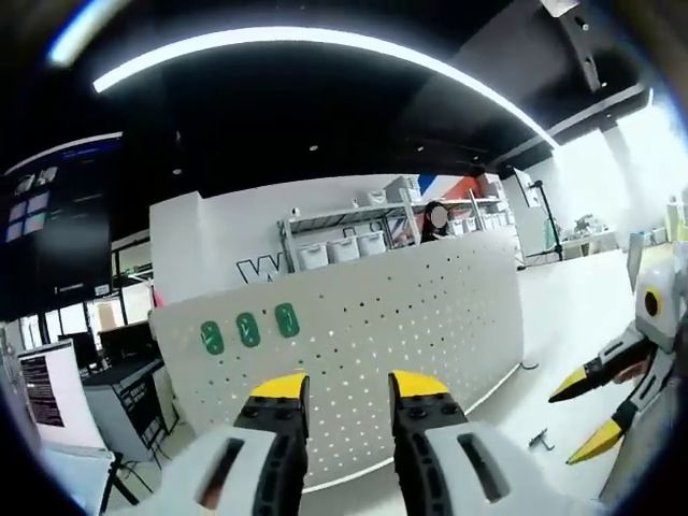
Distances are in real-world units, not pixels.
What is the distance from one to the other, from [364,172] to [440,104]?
1541 mm

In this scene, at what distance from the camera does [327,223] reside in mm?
2700

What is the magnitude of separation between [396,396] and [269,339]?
0.223 meters

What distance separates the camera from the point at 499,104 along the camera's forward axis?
1.686 meters

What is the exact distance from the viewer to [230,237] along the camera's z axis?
102.90 inches

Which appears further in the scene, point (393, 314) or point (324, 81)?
point (324, 81)

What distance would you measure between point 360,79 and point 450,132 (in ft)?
6.006

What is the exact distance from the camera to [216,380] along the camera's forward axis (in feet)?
0.775

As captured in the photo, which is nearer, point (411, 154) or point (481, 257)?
point (481, 257)

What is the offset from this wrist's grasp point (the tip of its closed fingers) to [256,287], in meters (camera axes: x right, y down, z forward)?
(-0.110, -0.025, 0.145)

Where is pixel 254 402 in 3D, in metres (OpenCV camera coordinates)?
(-0.036, 0.053, 0.072)

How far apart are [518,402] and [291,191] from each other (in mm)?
3126

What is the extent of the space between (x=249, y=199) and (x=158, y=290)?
1683 mm

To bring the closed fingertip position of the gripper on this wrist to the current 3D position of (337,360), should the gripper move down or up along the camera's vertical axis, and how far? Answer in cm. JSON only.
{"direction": "down", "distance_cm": 7.6}

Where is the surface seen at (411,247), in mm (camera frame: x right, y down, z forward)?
(102, -30, 347)

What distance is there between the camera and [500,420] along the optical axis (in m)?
0.283

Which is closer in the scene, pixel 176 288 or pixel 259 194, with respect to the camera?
pixel 176 288

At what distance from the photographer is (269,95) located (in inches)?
62.26

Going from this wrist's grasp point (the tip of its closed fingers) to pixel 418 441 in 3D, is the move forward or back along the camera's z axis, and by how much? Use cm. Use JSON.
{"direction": "back", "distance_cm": 7.2}

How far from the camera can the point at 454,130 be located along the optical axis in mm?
2723

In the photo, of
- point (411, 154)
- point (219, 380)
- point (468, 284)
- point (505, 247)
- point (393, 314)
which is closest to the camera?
point (219, 380)

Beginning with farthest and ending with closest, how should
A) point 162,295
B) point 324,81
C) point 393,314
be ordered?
point 162,295
point 324,81
point 393,314

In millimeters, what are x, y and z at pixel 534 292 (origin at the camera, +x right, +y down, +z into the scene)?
(984, 135, 877)

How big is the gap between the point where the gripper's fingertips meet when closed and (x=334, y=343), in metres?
0.176

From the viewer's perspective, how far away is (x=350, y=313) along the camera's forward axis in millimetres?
304

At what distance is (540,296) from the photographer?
80.4 cm

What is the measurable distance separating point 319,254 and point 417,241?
1.217m
